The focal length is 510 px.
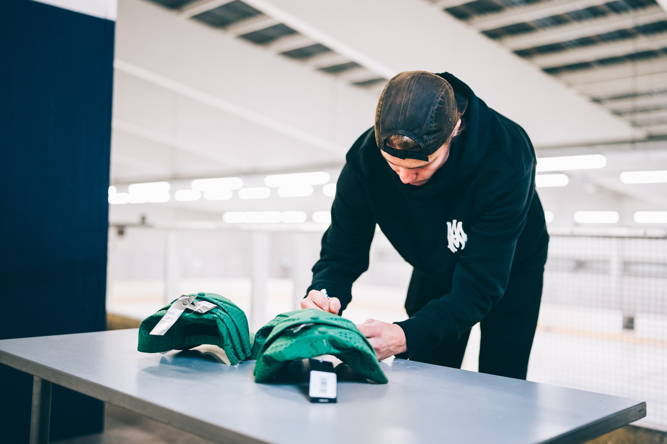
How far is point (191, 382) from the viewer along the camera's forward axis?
0.94m

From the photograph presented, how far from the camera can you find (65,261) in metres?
2.14

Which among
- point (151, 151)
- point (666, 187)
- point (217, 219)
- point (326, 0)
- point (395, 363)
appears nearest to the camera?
point (395, 363)

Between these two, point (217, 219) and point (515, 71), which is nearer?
point (515, 71)

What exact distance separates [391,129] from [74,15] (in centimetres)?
175

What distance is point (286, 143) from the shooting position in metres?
11.2

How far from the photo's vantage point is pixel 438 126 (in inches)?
42.3

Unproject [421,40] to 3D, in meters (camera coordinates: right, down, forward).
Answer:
(0.91, -1.88, 5.30)

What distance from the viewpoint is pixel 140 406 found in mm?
835

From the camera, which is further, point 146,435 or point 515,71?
point 515,71

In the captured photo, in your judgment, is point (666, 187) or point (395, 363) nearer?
point (395, 363)

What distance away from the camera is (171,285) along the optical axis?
4.02m

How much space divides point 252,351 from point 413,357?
57 cm

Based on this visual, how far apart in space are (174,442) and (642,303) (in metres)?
2.20

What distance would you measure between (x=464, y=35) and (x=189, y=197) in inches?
330

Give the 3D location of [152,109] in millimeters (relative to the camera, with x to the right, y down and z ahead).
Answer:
(-3287, -2057, 9305)

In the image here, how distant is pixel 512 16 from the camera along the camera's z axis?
5.35 m

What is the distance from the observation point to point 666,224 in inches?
294

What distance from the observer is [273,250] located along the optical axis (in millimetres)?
3410

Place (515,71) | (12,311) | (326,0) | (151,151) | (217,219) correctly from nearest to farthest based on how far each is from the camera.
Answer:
(12,311) < (326,0) < (515,71) < (151,151) < (217,219)

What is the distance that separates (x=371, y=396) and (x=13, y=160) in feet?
5.92

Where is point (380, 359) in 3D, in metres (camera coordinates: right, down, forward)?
(0.10, 0.30, 1.10)

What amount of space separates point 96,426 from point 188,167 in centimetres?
1275
